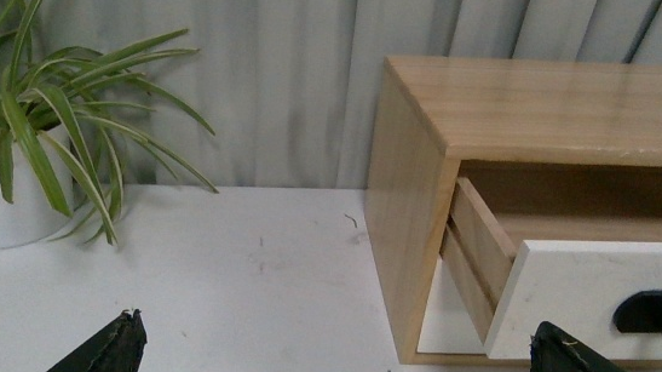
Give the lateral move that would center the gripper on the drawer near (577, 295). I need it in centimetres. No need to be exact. right by 15cm
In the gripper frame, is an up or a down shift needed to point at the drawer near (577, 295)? down
